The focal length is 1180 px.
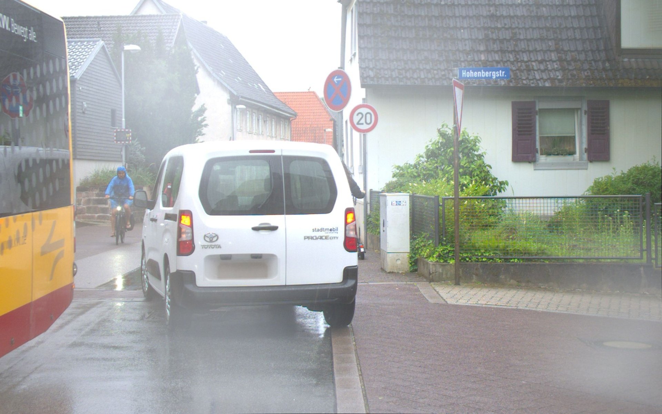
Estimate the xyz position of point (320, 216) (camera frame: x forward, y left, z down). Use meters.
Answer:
(10.63, 0.07, 0.13)

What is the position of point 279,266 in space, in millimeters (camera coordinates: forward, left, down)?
(10575, 442, 563)

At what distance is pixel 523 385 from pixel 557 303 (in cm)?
499

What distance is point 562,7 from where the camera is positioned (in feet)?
85.0

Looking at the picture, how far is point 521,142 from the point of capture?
80.7ft

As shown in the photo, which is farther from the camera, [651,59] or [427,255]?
[651,59]

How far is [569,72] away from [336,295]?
15190 millimetres

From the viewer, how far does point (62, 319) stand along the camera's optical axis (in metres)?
9.13

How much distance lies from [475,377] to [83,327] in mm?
4108

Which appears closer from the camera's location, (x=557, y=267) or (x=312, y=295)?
(x=312, y=295)

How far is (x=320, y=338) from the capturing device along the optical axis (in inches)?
423

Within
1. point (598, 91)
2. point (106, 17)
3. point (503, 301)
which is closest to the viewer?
point (503, 301)

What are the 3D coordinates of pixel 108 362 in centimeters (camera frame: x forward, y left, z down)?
(1030, 192, 139)

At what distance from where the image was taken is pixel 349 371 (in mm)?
9101

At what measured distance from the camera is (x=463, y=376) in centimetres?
909

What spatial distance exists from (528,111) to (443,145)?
234 cm

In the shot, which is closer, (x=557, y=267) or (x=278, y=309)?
(x=278, y=309)

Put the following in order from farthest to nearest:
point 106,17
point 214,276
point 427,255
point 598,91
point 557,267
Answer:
1. point 106,17
2. point 598,91
3. point 427,255
4. point 557,267
5. point 214,276

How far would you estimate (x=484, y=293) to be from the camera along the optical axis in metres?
14.3

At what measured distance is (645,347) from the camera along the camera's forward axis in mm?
10935

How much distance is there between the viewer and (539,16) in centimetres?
2569

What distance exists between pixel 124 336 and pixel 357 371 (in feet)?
8.02

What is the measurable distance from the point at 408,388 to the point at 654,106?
17619 millimetres
